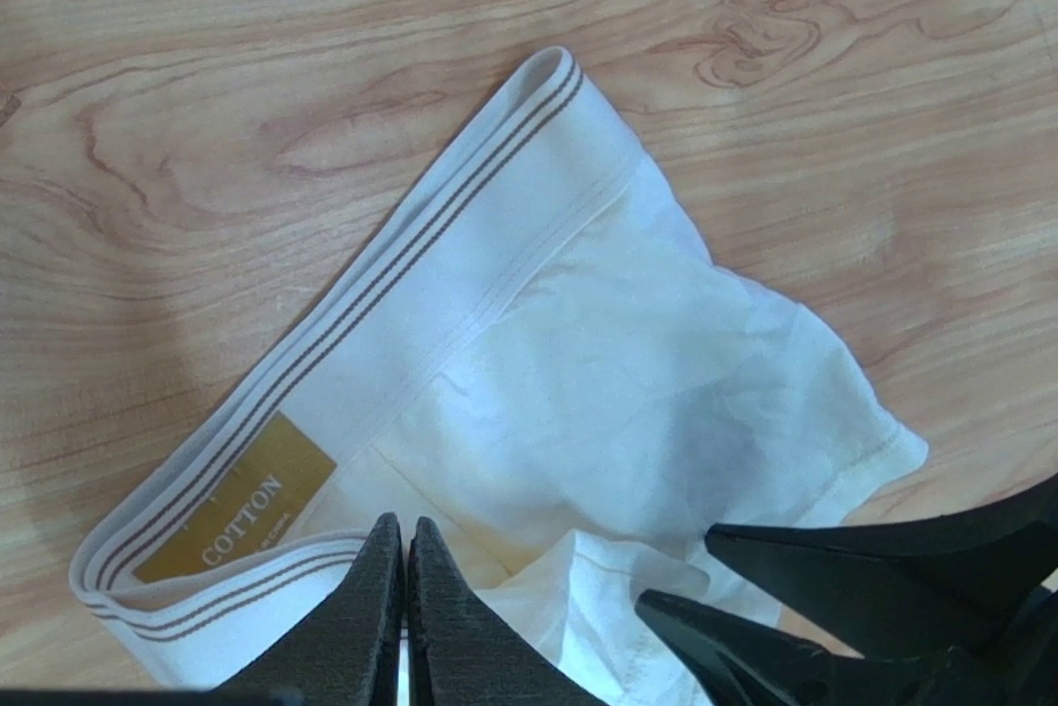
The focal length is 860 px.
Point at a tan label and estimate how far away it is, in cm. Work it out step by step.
Pixel: (248, 511)
Endpoints: (188, 574), (309, 440)
Size in the image = √((309 − 188)² + (574 − 440)²) = 181 px
Physical size ≈ 4.9 cm
Depth = focal length × physical size ÷ size in the image = 860 × 4.9 ÷ 181 = 23.3 cm
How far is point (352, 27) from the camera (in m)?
0.207
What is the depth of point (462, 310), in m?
0.242
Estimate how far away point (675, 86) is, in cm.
24.5
